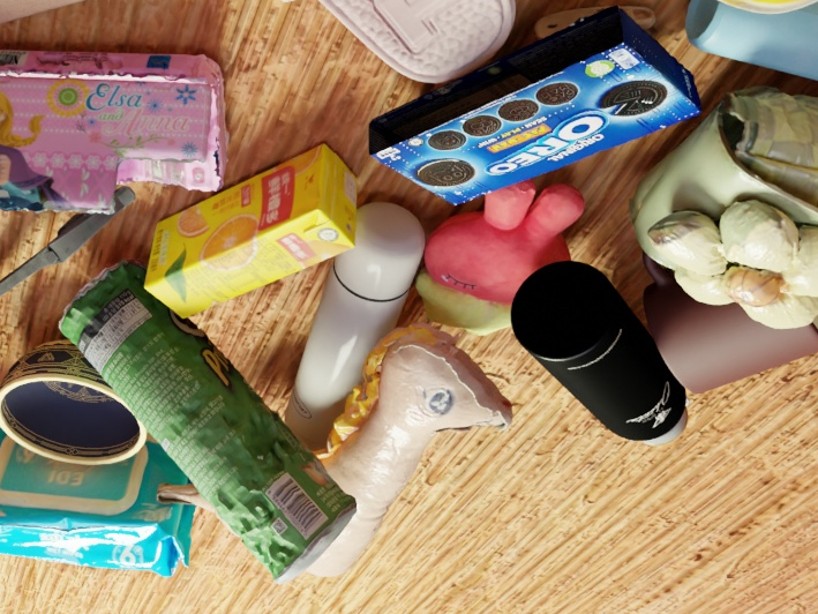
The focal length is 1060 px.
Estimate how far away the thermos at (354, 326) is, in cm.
71.3
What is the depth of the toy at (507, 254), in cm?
64.8
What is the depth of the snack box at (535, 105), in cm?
55.2
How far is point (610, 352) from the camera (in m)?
0.651
